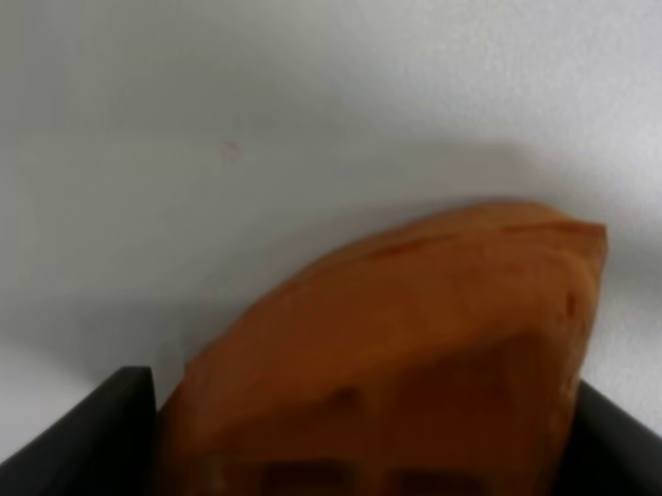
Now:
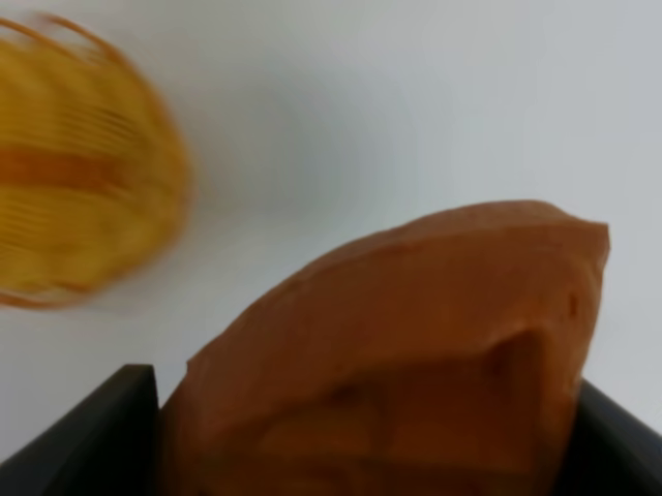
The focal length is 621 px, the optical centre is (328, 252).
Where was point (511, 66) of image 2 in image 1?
out of view
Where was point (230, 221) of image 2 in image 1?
out of view
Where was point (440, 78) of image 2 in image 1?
out of view
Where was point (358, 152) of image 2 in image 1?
out of view
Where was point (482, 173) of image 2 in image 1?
out of view
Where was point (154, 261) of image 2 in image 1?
out of view
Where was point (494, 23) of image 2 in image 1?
out of view
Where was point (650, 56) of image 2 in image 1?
out of view
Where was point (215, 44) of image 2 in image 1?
out of view
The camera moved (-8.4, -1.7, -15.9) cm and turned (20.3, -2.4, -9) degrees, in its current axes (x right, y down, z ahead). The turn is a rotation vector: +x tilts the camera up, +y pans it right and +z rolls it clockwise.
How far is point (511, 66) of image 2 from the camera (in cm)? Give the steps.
Match in image 1: out of view, so can't triangulate
Depth by eye ≈ 22.7 cm
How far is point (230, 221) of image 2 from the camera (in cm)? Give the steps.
Match in image 1: out of view, so can't triangulate
Depth by eye ≈ 24.6 cm
